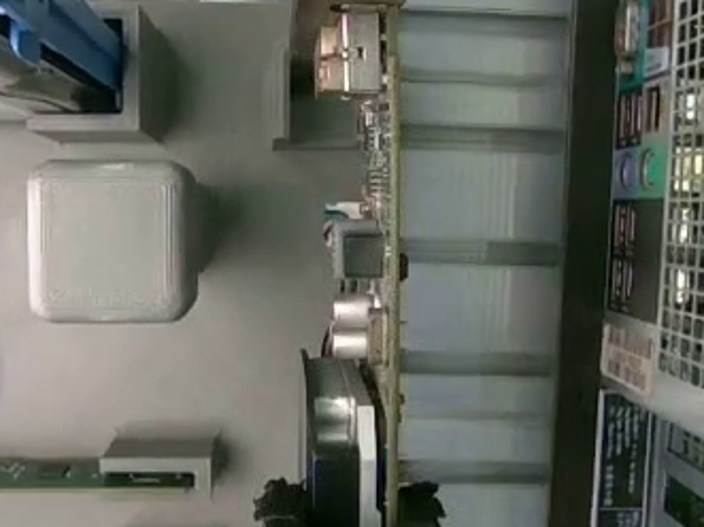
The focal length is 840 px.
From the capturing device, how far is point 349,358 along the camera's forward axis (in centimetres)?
16.1

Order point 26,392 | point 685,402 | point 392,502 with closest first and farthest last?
point 392,502 → point 685,402 → point 26,392

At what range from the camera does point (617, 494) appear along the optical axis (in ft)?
0.95

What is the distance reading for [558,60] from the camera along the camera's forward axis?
29.5 cm

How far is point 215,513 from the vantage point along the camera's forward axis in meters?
0.29

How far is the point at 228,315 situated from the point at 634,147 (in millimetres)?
144

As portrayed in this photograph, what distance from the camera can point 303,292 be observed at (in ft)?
0.95

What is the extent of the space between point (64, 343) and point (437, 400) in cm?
13.2

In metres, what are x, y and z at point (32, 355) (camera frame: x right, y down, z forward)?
(-0.110, 0.032, 0.283)

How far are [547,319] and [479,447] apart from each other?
52 millimetres

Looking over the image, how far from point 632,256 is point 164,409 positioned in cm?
16.3

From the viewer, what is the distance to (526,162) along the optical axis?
29.7 cm

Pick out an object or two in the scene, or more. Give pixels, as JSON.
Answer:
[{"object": "gpu", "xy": [369, 275]}]

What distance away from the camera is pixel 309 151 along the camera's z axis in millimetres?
286

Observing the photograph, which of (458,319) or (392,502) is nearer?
(392,502)

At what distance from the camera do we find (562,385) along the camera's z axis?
0.945 ft

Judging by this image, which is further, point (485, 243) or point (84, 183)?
point (485, 243)

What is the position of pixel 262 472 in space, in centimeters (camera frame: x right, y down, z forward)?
(-3.2, 7.4, 29.3)
